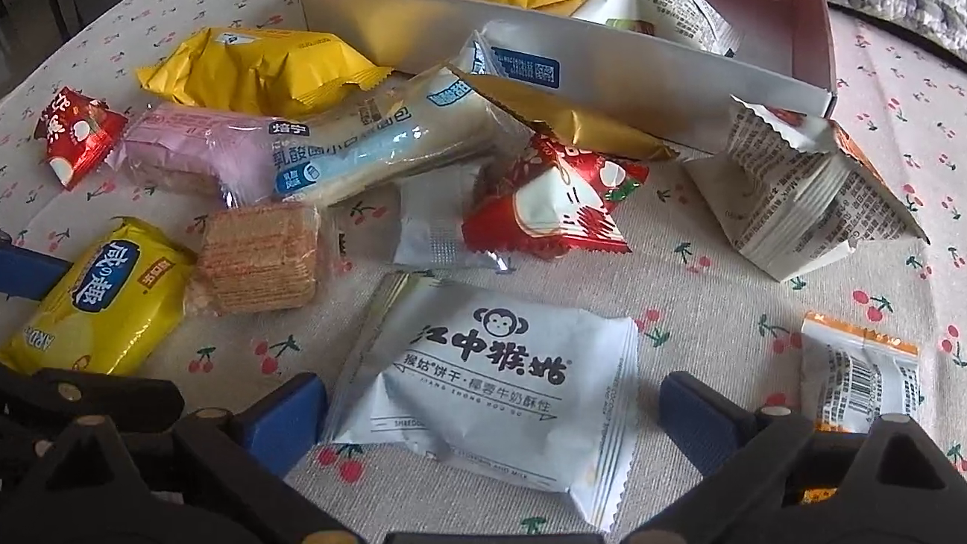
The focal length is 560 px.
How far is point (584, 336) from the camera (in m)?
0.15
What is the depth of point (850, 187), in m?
0.14
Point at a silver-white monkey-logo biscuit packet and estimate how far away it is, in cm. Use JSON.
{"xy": [497, 387], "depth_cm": 13.9}
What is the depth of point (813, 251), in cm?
15.2
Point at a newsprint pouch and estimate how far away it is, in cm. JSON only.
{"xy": [804, 193], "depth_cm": 14.5}
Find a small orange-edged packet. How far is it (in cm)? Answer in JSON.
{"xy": [858, 373], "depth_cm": 13.9}
